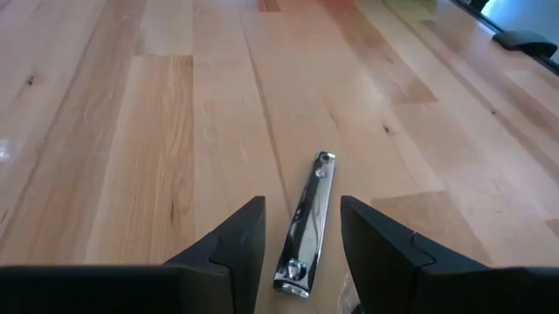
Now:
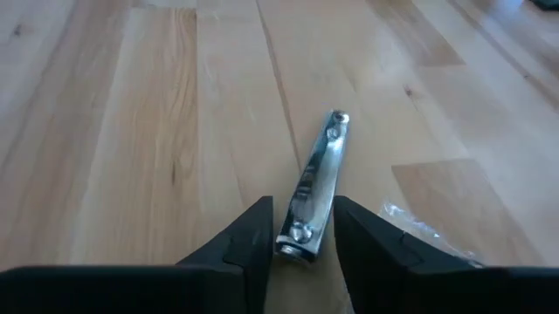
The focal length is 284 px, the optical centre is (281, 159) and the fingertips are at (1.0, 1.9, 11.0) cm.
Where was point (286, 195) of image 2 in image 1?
[280, 238]
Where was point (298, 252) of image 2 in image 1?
[293, 288]
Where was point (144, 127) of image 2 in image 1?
[145, 168]
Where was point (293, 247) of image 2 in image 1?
[289, 284]
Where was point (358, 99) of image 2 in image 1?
[341, 137]
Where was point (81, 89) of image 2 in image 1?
[88, 134]
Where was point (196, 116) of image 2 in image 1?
[192, 157]
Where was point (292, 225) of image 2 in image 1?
[287, 263]
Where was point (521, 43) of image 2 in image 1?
[488, 80]
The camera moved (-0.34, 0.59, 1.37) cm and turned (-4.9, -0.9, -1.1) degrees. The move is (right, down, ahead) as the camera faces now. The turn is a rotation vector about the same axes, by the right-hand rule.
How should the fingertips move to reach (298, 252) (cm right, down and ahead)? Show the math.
Same point in image 1: (293, 288)
Lens distortion: small
With the camera's turn undone = (293, 288) rotated by (4.9, 0.9, 1.1) degrees = (295, 260)
Disparity in y = 260 − 252 = 8 px, too small to triangulate
Depth by eye ≈ 9.5 cm
Right of the camera = (x − centre x) × depth / focal length = (298 − 281) × 9.5 / 284 = 0.6 cm
Down from the camera = (y − centre y) × depth / focal length = (252 − 159) × 9.5 / 284 = 3.1 cm
From the fingertips = (right, down, depth) − fingertips = (0.6, 3.1, 9.5) − (1.0, 1.9, 11.0) = (-0.4, 1.2, -1.5) cm
Is that point where the fingertips would close? yes
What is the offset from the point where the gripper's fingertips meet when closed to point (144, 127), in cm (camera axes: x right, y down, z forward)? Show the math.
Same point in image 1: (145, 168)
Lens distortion: small
With the camera's turn undone = (145, 168) rotated by (4.9, 0.9, 1.1) degrees = (150, 141)
Disparity in y = 141 − 127 = 14 px
Pixels from centre = 141 − 159 = -18 px
Depth = (focal length × move down − pixels from centre × move ahead) / disparity = (284 × 0.59 − (-18) × 1.37) / 14 = (167.56 − (-24.66)) / 14 = 192.22 / 14 = 13.7 cm
Right of the camera = (x − centre x) × depth / focal length = (144 − 281) × 13.7 / 284 = -6.6 cm
Down from the camera = (y − centre y) × depth / focal length = (127 − 159) × 13.7 / 284 = -1.5 cm
From the fingertips = (right, down, depth) − fingertips = (-6.6, -1.5, 13.7) − (1.0, 1.9, 11.0) = (-7.6, -3.4, 2.7) cm
Is that point where the fingertips would close? no
